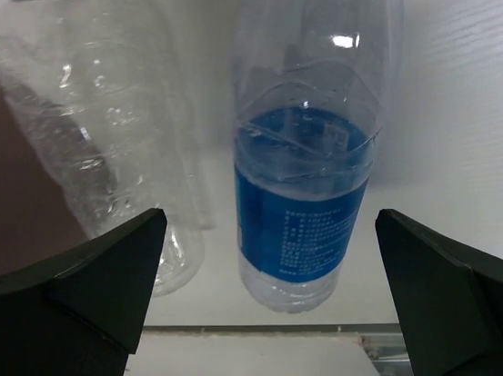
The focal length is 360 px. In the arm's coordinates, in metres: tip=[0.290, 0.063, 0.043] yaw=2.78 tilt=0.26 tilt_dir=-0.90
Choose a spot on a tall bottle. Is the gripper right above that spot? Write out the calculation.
Tall bottle: at (319, 31)
Spot straight below the gripper: (270, 213)
Gap right in the image ≈ 0.010 m
Gap up in the image ≈ 0.054 m
Image right, in the arm's axes = (cos(yaw), sin(yaw)) = (cos(2.78), sin(2.78)) = (-0.935, 0.354)
Image up, in the arm's axes = (-sin(yaw), cos(yaw)) = (-0.354, -0.935)
Move = gap right * image right + gap up * image up = 0.010 * (-0.935, 0.354) + 0.054 * (-0.354, -0.935) = (-0.028, -0.047) m
Goal = tip + move = (0.290, 0.063) + (-0.028, -0.047) = (0.262, 0.016) m
Distance to move = sqrt((-0.028)^2 + (-0.047)^2) = 0.055 m
Lined up (within 0.02 m)? 0.055 >= 0.02, so no
